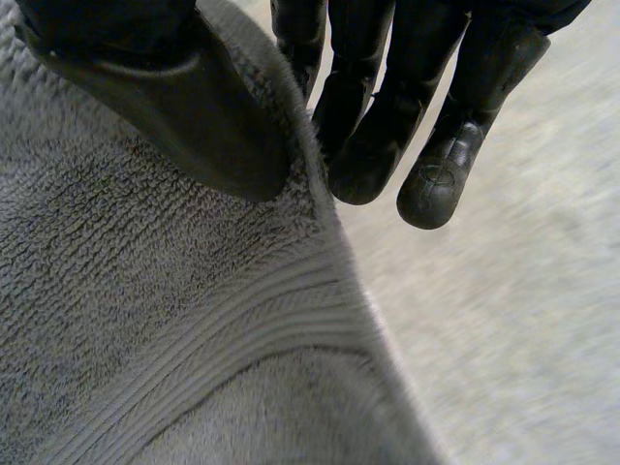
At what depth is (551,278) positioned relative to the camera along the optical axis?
0.601 metres

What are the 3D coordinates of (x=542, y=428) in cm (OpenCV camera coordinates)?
(37.0, 31.3, 59.3)

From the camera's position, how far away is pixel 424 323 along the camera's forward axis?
666 millimetres

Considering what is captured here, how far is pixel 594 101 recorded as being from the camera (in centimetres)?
59.5

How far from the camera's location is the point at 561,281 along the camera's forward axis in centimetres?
59.6

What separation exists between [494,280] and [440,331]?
0.125 metres

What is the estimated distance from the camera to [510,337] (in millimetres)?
617

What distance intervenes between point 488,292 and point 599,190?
0.228 meters

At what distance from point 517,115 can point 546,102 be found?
0.046 metres

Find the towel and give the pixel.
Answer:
(145, 319)

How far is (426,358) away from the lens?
2.170 ft

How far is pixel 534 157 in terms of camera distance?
2.035ft

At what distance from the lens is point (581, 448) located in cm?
57.4

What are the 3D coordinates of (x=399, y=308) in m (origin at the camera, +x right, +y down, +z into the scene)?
(0.166, 0.142, 0.683)

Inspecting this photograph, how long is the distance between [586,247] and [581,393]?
0.224 meters
